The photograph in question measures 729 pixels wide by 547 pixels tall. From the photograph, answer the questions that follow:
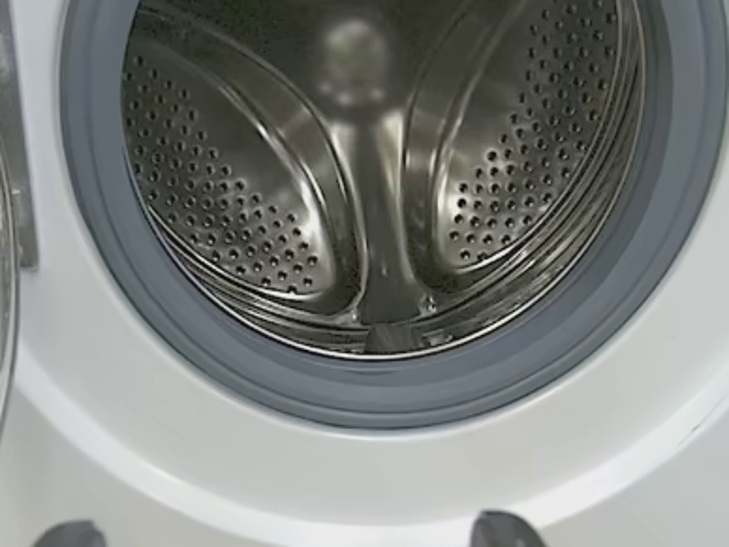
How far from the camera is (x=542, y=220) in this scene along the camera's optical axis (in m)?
0.513

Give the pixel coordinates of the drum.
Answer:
[393,100]

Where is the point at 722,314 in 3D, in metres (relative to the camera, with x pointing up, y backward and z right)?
(-0.024, -0.513, 0.192)

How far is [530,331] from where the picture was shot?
517 millimetres

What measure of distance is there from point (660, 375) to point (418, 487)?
0.494 ft

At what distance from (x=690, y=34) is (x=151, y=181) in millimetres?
268

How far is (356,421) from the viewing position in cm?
52.5

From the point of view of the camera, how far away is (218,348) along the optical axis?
1.641 ft

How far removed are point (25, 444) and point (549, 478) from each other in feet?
0.980

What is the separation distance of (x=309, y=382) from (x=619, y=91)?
0.719 feet

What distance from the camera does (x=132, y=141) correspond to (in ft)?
1.516

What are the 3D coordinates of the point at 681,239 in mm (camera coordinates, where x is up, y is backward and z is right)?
(16, -498, 164)

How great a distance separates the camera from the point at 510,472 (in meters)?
0.542

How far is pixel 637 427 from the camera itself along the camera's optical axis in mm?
534

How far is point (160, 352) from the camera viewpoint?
495mm
